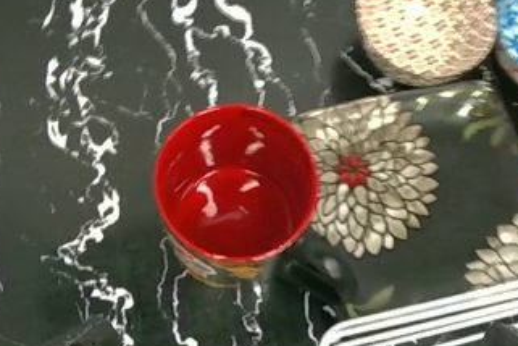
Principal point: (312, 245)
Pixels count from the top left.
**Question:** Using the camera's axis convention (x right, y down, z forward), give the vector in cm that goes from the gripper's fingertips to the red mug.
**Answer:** -5.7, -7.8, 34.4

